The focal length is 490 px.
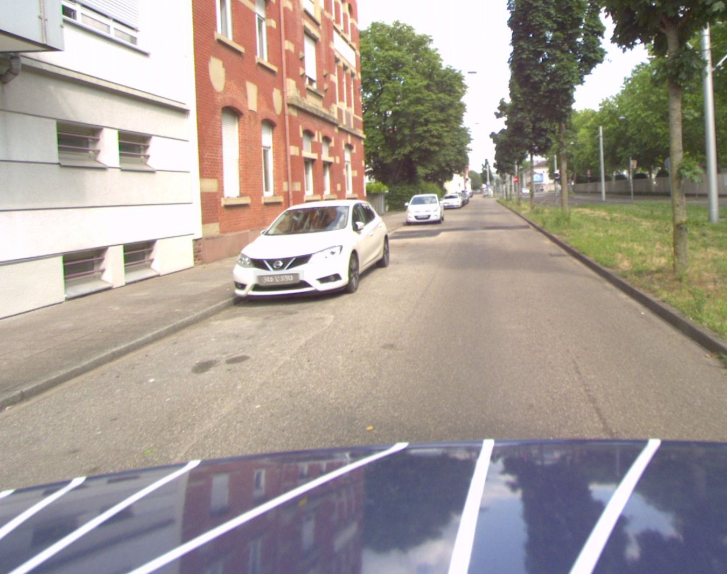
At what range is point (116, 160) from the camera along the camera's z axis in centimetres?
998

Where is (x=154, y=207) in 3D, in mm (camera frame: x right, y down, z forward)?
(-3899, -1646, 10914)

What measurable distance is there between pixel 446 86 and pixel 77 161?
38063mm

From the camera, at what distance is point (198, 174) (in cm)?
1224

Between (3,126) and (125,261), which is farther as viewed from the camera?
(125,261)

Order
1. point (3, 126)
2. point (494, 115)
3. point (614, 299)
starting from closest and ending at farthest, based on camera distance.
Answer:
1. point (614, 299)
2. point (3, 126)
3. point (494, 115)

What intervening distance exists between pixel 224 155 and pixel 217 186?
1.13 metres

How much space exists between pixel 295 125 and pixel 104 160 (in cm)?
845

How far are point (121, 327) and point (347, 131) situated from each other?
57.5ft

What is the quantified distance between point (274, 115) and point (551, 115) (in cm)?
886

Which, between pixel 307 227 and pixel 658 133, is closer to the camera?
pixel 307 227

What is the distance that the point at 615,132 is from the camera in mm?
46926

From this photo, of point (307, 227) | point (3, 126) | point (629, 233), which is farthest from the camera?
point (629, 233)

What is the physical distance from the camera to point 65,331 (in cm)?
784

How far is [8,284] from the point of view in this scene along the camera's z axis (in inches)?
323

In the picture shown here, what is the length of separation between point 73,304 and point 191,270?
3157 millimetres

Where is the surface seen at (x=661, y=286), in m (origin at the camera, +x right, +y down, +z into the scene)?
(4.18, 0.08, 6.23)

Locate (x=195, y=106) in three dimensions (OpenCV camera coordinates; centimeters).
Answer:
(-364, -414, 1190)

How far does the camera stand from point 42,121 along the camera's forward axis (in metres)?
8.42

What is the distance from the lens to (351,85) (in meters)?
24.3

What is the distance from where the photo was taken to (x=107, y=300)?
32.2 ft

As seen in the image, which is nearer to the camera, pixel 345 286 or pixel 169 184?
pixel 345 286

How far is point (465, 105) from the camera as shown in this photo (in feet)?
141
